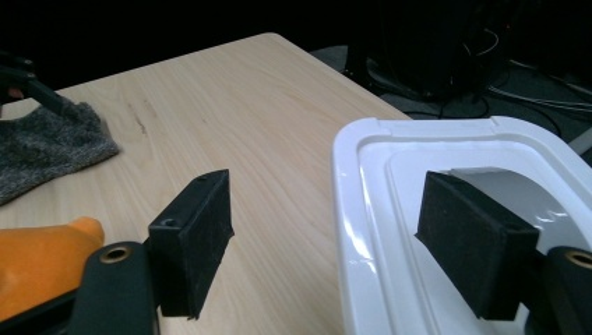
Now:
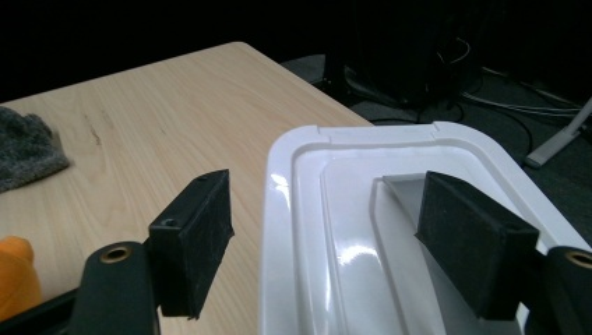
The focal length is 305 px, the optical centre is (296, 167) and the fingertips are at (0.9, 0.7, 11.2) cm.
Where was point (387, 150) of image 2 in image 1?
[447, 143]
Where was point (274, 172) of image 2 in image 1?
[341, 162]
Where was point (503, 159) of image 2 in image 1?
[567, 155]
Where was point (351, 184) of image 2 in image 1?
[416, 176]
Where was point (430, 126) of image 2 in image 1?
[488, 120]
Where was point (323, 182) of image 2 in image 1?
[389, 173]
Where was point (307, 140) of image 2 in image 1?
[369, 132]
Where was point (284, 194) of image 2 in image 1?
[353, 184]
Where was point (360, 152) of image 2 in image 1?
[421, 145]
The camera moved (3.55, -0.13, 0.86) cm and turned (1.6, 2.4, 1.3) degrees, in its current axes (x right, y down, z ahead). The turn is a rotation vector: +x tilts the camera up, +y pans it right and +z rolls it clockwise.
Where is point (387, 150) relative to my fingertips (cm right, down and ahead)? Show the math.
Same point in image 1: (447, 143)
Lens distortion: small
Without the rotation = (447, 143) rotated by (-1.6, -2.4, -1.3) degrees = (431, 149)
Shift in x = 431 - 387 = 44 px
Pixels from centre = 431 - 296 = 135 px
Depth = (focal length × move right - pixels from centre × move ahead) / shift = (305 × 3.55 - 135 × 0.86) / 44 = (1082.75 - 116.1) / 44 = 966.65 / 44 = 22.0 cm
Right of the camera = (x - centre x) × depth / focal length = (387 - 296) × 22.0 / 305 = 6.6 cm
Down from the camera = (y - centre y) × depth / focal length = (150 - 167) × 22.0 / 305 = -1.2 cm
Offset = (right, down, depth) - fingertips = (6.6, -1.2, 22.0) - (0.9, 0.7, 11.2) = (5.7, -1.9, 10.8) cm
Is that point where the fingertips would close? no
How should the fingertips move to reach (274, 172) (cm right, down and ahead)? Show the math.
Same point in image 1: (341, 162)
Lens distortion: small
Without the rotation = (341, 162) rotated by (-1.6, -2.4, -1.3) degrees = (328, 170)
Shift in x = 328 - 274 = 54 px
Pixels from centre = 328 - 296 = 32 px
Depth = (focal length × move right - pixels from centre × move ahead) / shift = (305 × 3.55 - 32 × 0.86) / 54 = (1082.75 - 27.52) / 54 = 1055.23 / 54 = 19.5 cm
Right of the camera = (x - centre x) × depth / focal length = (274 - 296) × 19.5 / 305 = -1.4 cm
Down from the camera = (y - centre y) × depth / focal length = (172 - 167) × 19.5 / 305 = 0.3 cm
Offset = (right, down, depth) - fingertips = (-1.4, 0.3, 19.5) - (0.9, 0.7, 11.2) = (-2.3, -0.4, 8.3) cm
Is that point where the fingertips would close? no
